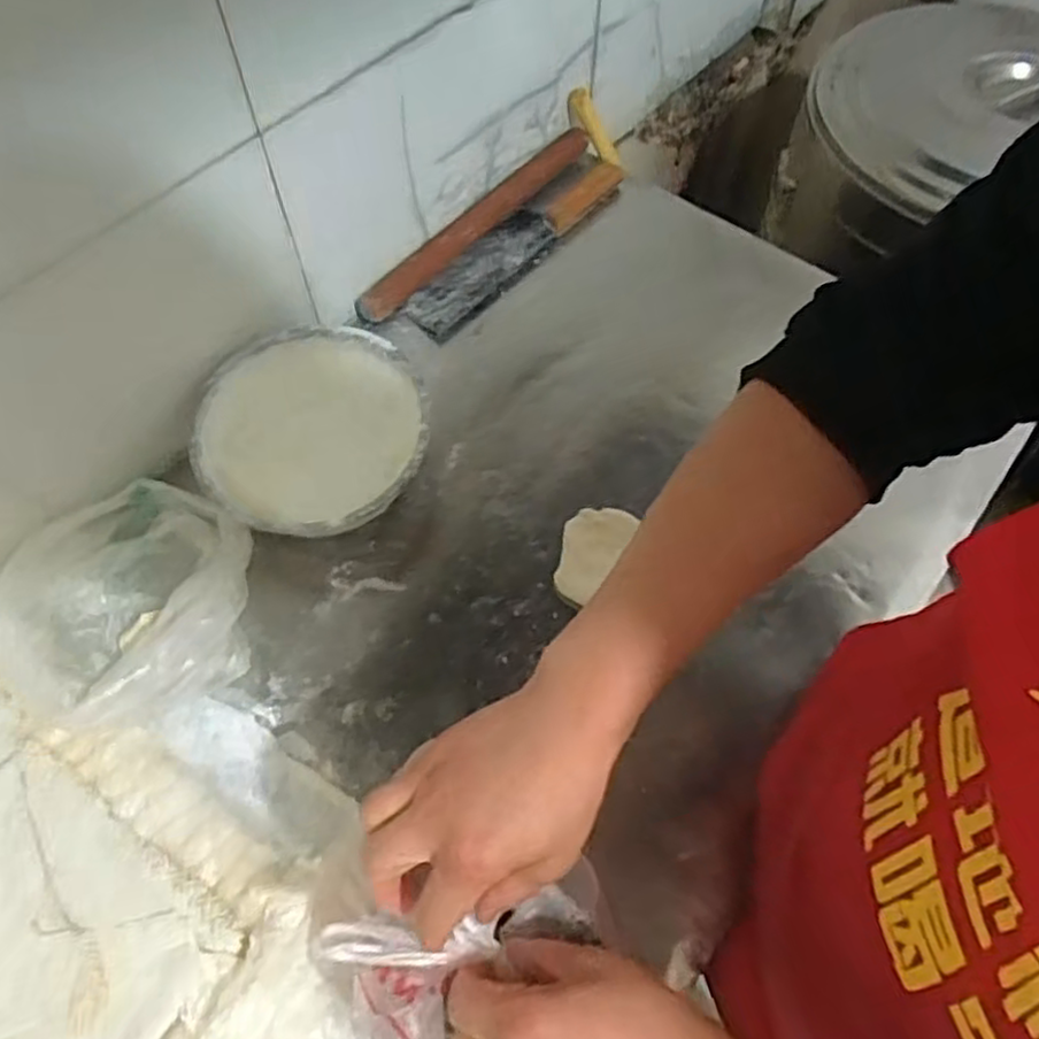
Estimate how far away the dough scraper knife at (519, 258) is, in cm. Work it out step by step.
Edges: (418, 328), (613, 165)
True span across the line of sight ≈ 28.2 cm
Span in the image = √((613 - 418)² + (328 - 165)²) = 254 px
Focal length ≈ 780 px
Depth = focal length × true span / span in the image = 780 × 28.2 / 254 = 86.6 cm
